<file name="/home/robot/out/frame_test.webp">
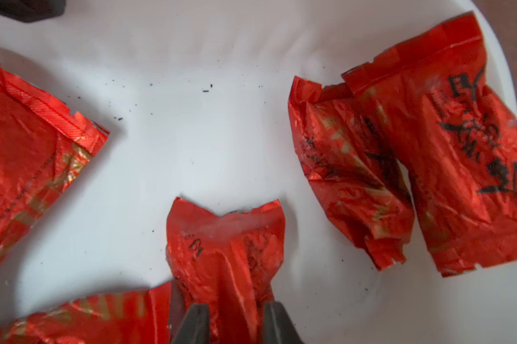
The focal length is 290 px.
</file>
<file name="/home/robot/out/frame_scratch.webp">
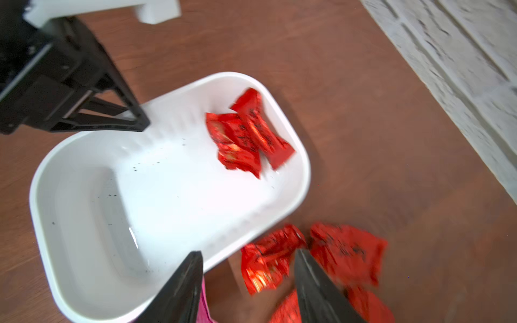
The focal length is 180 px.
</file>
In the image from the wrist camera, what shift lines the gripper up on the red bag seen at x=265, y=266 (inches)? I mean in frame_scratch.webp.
right by 0.5 inches / down by 3.7 inches
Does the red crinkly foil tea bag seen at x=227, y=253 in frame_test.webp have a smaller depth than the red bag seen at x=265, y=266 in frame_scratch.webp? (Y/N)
Y
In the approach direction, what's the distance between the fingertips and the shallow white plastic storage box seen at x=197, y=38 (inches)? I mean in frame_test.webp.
approximately 2.8 inches
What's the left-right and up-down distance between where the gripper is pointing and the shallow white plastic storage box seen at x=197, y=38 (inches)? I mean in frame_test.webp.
left by 0.8 inches / up by 3.0 inches
